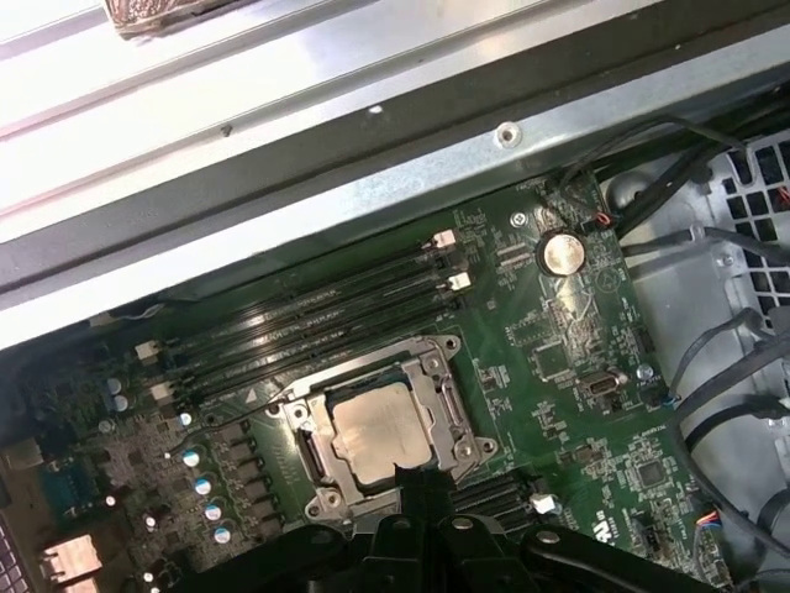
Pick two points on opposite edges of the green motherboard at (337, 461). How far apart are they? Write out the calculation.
Real span ≈ 28.5 cm
Edges: (128, 526), (657, 363)
Span in pixels = sqrt((657 - 128)^2 + (526 - 363)^2) = 554 px
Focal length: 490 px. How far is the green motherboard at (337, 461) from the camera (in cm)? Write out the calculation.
Distance = focal length * real span / span in pixels = 490 * 28.5 / 554 = 25.2 cm
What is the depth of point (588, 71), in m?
0.092
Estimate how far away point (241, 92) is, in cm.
26.4
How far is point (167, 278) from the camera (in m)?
0.093
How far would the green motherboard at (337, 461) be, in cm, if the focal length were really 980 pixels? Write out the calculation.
Distance = focal length * real span / span in pixels = 980 * 28.5 / 554 = 50.4 cm
